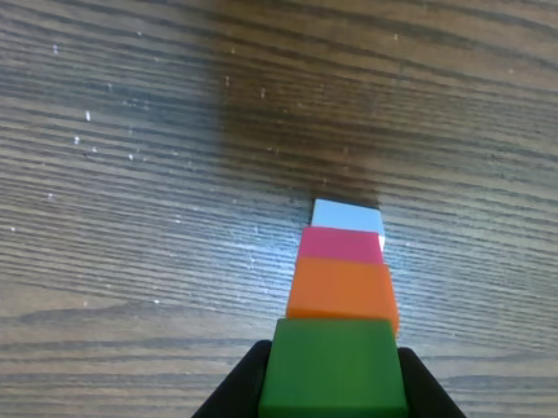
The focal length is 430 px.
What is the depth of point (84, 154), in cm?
15.9
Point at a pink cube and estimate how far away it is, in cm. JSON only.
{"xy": [342, 243], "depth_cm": 13.0}
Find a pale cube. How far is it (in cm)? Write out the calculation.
Location: (348, 215)
Opposite edges: (314, 207), (384, 230)
Size in pixels = √((384 - 314)² + (230 - 207)²) = 74 px
True size ≈ 2.7 cm
Distance from the camera = focal length · true size / size in pixels = 430 · 2.7 / 74 = 15.7 cm
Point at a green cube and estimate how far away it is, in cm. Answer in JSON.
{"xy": [333, 369], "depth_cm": 8.1}
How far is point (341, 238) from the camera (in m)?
0.134
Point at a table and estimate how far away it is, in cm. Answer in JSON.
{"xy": [73, 154], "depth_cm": 15.9}
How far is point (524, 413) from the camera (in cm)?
20.9
